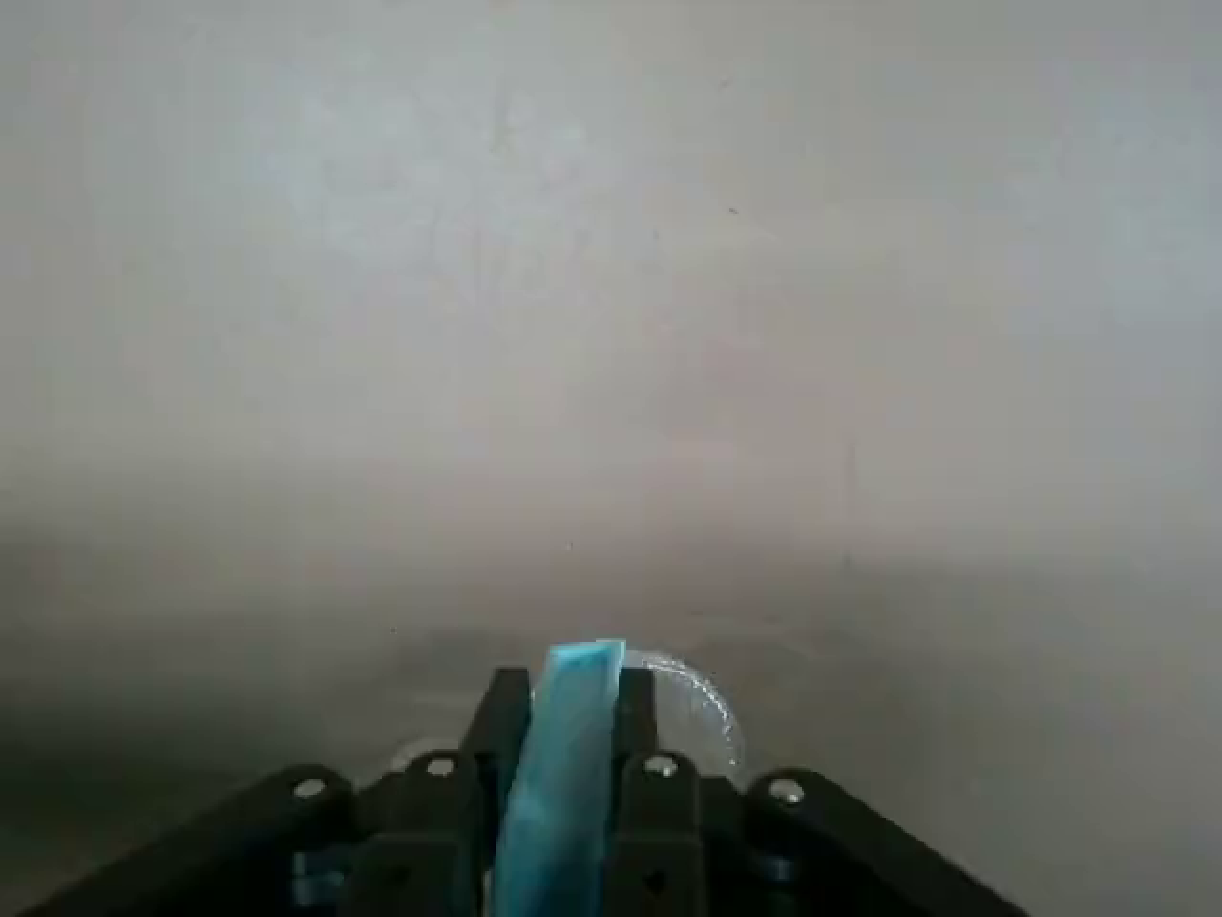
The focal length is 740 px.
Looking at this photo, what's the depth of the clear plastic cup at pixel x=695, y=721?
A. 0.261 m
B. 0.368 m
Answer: A.
